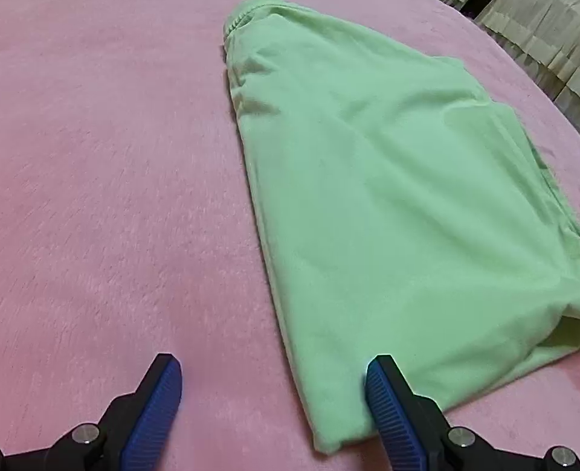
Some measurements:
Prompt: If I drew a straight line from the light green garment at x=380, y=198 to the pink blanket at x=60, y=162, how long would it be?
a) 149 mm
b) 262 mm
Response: a

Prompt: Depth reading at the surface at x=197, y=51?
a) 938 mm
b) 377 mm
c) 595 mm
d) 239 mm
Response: d

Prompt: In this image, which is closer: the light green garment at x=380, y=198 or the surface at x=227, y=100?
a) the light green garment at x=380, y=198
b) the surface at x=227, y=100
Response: a

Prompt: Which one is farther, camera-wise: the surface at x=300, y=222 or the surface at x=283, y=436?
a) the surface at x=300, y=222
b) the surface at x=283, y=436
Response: a

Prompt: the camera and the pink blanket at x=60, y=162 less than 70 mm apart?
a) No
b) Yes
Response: a

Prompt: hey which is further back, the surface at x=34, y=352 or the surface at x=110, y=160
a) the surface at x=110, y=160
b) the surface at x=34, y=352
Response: a

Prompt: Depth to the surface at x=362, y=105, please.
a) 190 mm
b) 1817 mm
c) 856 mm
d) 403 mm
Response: a

